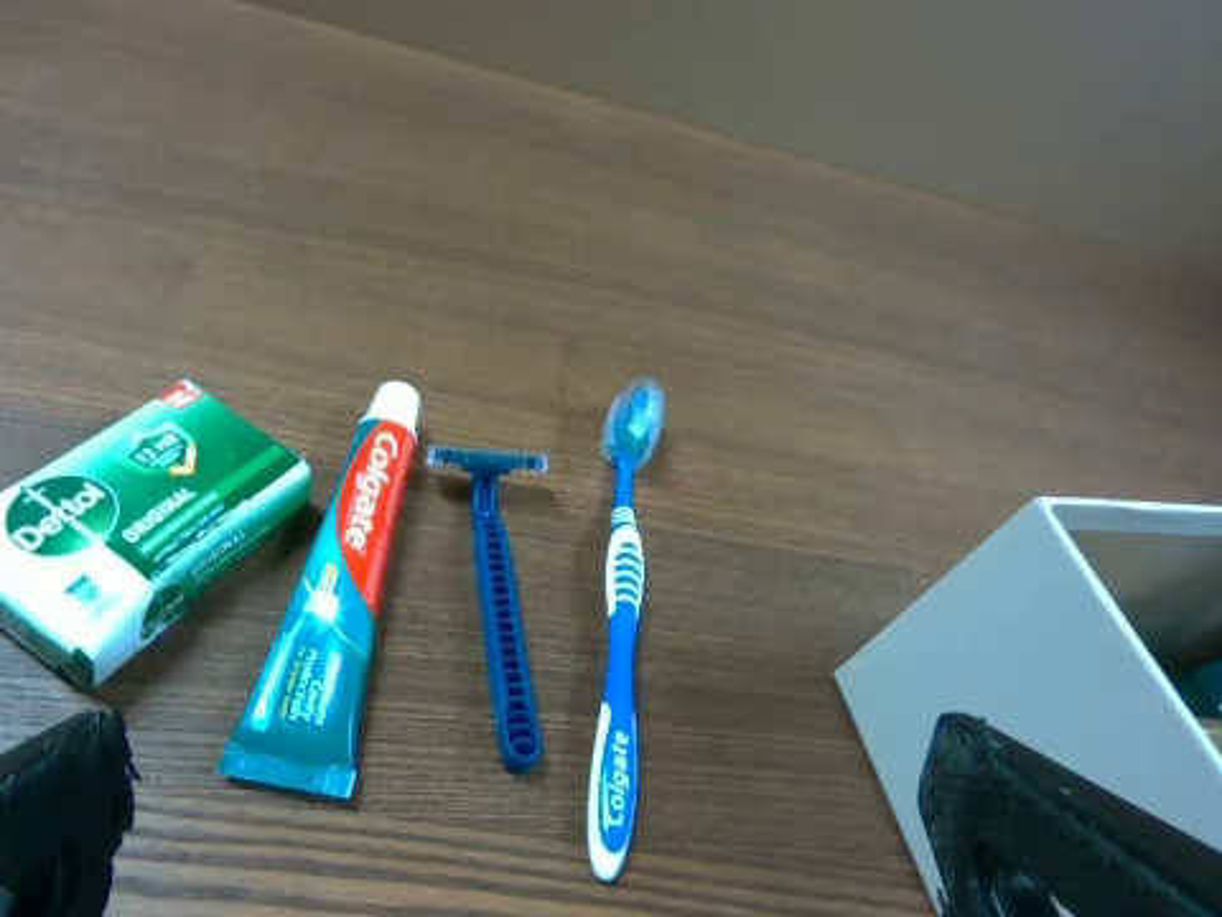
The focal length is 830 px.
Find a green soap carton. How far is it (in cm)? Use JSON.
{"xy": [80, 559], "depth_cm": 21.3}
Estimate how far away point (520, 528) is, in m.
0.299
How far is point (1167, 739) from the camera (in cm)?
18.4
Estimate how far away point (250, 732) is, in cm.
21.5
